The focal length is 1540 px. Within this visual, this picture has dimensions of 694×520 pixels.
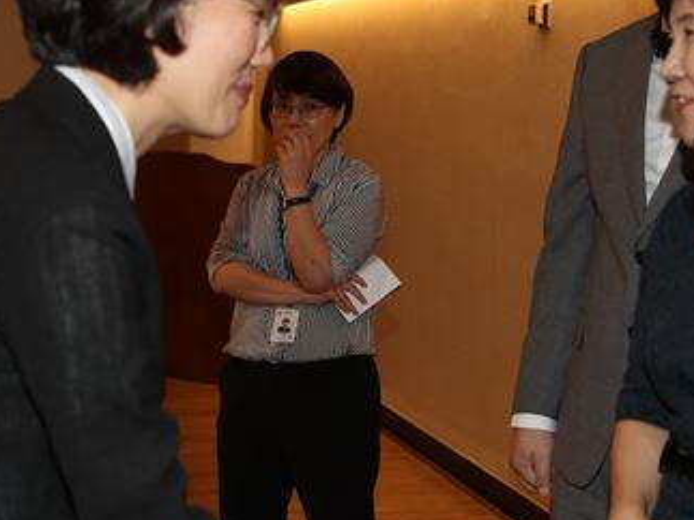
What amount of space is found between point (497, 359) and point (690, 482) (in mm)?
4631

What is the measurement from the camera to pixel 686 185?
241 centimetres

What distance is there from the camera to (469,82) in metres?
7.41

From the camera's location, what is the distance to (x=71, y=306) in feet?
5.36

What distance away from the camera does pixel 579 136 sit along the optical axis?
297 centimetres

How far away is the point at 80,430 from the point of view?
5.40ft

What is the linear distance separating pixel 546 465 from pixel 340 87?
5.95ft

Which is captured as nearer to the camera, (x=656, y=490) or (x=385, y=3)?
(x=656, y=490)

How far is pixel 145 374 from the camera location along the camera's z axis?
1.69m

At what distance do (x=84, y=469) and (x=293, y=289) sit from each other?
2.76 m

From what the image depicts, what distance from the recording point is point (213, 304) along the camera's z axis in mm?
10078

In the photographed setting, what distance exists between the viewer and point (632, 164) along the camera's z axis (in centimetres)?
273

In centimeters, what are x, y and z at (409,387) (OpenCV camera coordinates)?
(34, 71, 851)

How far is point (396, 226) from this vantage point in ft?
28.7

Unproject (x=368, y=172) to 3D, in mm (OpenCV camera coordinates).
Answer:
(66, -263, 4671)

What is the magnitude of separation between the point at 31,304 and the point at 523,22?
5237mm

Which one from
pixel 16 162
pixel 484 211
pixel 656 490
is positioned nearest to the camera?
pixel 16 162

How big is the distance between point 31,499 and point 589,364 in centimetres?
133

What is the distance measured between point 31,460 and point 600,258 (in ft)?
4.61

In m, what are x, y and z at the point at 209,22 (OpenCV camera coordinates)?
(-0.16, -0.29, 1.87)

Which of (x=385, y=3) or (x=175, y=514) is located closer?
(x=175, y=514)

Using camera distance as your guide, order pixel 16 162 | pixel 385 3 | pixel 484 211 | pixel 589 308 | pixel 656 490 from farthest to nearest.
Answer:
pixel 385 3
pixel 484 211
pixel 589 308
pixel 656 490
pixel 16 162

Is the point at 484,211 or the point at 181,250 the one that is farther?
the point at 181,250
